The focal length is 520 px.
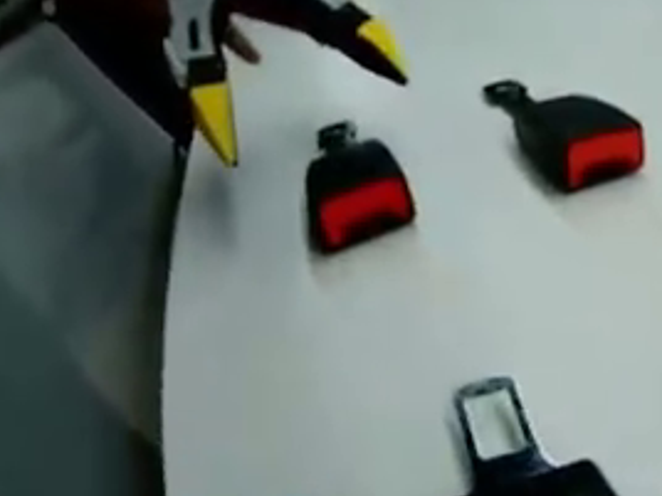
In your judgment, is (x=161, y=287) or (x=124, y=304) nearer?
(x=124, y=304)

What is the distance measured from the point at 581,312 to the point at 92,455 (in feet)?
0.70

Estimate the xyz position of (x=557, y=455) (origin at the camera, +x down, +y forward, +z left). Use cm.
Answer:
(6.5, 14.1, -6.8)

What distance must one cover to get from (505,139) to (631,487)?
0.739ft

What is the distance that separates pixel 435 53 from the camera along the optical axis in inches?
18.30

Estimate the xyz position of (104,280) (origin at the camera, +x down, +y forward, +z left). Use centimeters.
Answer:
(1.5, 29.9, 14.0)

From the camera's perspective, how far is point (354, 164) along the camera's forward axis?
265mm

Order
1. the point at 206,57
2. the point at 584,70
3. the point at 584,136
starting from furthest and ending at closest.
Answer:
the point at 584,70 > the point at 206,57 > the point at 584,136

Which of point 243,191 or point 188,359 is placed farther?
point 243,191

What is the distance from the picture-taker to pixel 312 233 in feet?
0.91

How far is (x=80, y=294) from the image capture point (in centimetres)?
27.1

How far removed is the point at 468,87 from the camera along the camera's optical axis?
0.38 meters

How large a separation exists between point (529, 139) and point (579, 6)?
1.239 feet

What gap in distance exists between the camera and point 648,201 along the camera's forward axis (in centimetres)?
21.7

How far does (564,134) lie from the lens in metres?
0.23

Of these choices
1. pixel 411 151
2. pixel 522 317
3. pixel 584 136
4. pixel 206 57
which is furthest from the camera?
pixel 411 151

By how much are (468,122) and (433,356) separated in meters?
0.19

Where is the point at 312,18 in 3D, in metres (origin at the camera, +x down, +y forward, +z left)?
(-0.144, 0.312, 0.020)

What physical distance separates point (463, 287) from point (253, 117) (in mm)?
321

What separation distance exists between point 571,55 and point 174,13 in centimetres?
31.1

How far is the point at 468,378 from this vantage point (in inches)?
6.94

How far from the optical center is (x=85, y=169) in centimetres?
34.2
